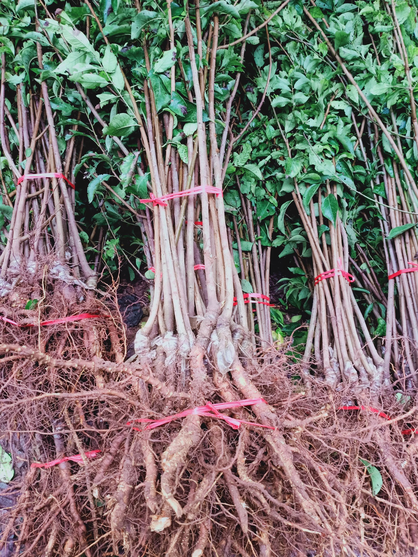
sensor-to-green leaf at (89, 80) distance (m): 0.768
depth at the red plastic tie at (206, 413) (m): 0.597
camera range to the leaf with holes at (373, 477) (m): 0.661
